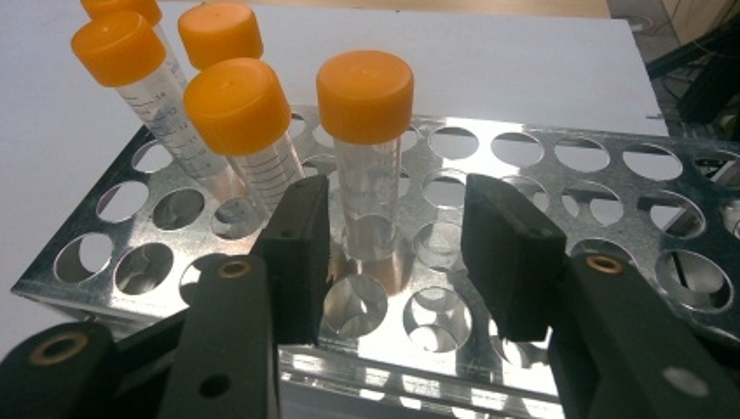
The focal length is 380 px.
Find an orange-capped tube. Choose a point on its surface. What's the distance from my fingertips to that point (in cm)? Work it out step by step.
Where the fingertips would meet: pixel (399, 231), depth ≈ 11.2 cm
Orange-capped tube: pixel (217, 27), depth ≈ 9.8 cm
Forward = object depth - fingertip depth = 9.8 - 11.2 = -1.4 cm
Right of the fingertips ≈ -4.8 cm
Down from the fingertips ≈ -5.4 cm
Distance = sqrt(forward^2 + right^2 + down^2) = sqrt((-1.4)^2 + (-4.8)^2 + (-5.4)^2) = 7.4 cm
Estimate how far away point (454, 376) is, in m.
0.10
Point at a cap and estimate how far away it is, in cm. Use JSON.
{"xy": [238, 109], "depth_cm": 7.5}
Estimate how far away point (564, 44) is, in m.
0.31
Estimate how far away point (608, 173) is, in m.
0.13
